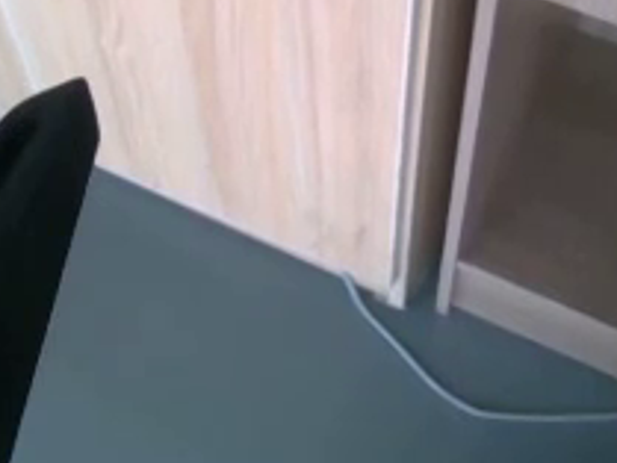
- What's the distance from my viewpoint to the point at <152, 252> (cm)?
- 125.9 centimeters
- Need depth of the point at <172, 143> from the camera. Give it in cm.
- 106.3 centimeters
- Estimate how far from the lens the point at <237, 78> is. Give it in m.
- 0.907 meters
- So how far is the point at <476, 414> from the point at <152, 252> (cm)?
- 45.2 centimeters
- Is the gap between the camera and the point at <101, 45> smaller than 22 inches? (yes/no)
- no
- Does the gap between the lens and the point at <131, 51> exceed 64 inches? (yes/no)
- no
